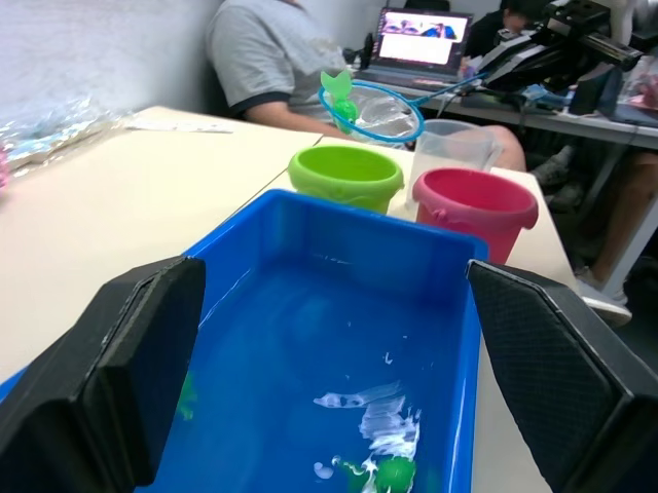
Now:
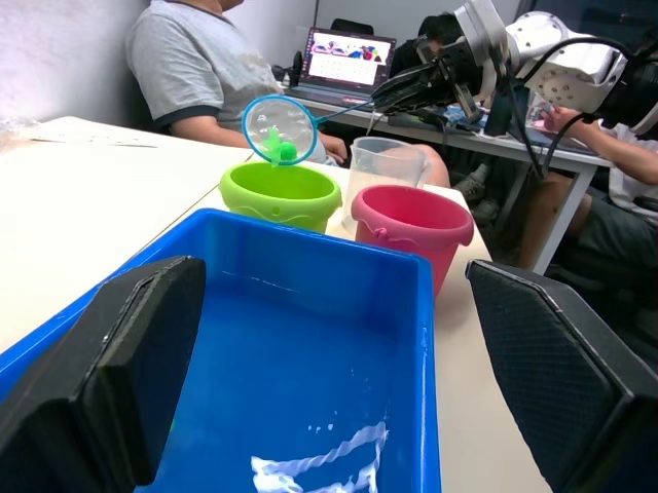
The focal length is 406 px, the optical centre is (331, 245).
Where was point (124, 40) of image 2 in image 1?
[205, 32]
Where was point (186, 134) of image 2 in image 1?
[259, 119]
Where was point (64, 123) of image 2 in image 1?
[153, 113]
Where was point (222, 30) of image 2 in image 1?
[294, 16]
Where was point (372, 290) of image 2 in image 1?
[429, 269]
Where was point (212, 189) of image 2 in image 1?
[282, 171]
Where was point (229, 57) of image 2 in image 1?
[301, 42]
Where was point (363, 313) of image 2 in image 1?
[419, 292]
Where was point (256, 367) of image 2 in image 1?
[315, 335]
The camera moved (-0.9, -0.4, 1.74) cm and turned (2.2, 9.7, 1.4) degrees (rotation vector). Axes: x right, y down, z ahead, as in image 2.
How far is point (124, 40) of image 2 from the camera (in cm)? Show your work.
Same point in image 1: (205, 32)
Lens distortion: small
Without the rotation = (205, 32) rotated by (-2.2, -9.7, -1.4) degrees = (123, 41)
Shift in x = 123 - 124 = -1 px, too small to triangulate
Depth ≈ 84.7 cm
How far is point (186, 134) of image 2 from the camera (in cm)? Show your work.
Same point in image 1: (259, 119)
Lens distortion: small
Without the rotation = (259, 119) rotated by (-2.2, -9.7, -1.4) degrees = (183, 133)
Shift in x = 183 - 186 = -3 px, too small to triangulate
Depth ≈ 89.3 cm
